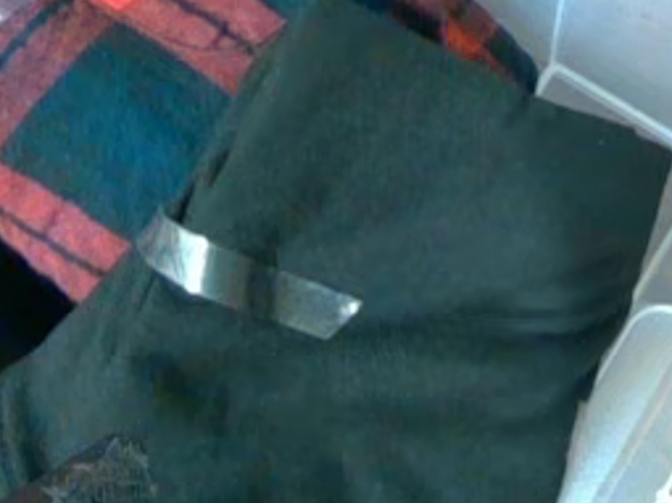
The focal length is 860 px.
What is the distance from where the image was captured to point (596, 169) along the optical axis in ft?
0.713

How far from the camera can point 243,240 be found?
0.213m

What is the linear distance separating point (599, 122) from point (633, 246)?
35 millimetres

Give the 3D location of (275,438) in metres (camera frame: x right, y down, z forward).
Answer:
(-0.013, 0.044, 0.211)

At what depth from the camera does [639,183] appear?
218 millimetres

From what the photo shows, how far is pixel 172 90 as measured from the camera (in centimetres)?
23.1

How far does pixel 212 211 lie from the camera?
0.212 m

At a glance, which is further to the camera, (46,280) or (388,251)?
(46,280)

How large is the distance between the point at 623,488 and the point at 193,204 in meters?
0.121

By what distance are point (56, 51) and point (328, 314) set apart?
3.87 inches

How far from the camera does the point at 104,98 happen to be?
23.2cm

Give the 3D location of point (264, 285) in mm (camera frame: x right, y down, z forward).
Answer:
(-16, 8, 214)

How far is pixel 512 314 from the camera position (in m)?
0.212

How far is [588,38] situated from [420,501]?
171 millimetres

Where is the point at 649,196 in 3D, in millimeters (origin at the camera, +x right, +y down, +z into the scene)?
(84, -15, 219)

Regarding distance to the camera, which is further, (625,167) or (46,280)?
(46,280)

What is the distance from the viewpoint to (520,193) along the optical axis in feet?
0.712

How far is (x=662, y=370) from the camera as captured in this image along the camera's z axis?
0.674 ft

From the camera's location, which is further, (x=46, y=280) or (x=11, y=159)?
(x=46, y=280)

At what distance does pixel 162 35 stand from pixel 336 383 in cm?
10.2

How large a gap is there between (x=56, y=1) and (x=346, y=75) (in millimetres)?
79
